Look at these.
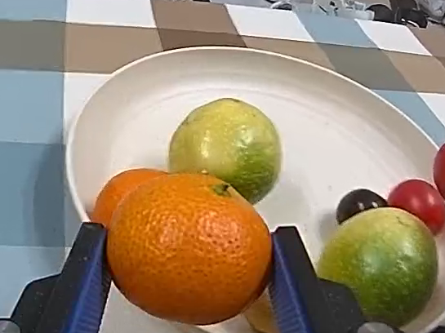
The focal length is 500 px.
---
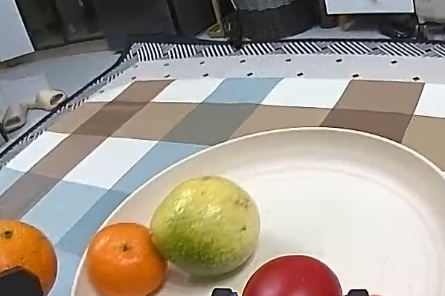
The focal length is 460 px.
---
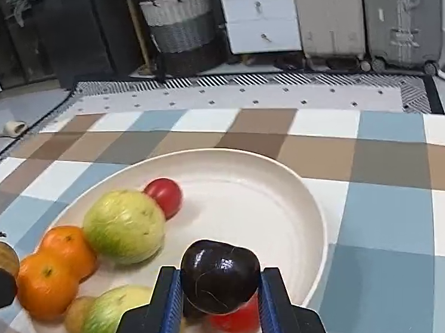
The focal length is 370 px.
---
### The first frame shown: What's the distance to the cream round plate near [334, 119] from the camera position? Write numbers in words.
Two hundred ninety-two millimetres

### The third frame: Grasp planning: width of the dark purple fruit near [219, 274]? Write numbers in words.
Twenty-six millimetres

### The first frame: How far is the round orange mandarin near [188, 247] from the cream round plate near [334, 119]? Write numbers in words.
Two hundred ten millimetres

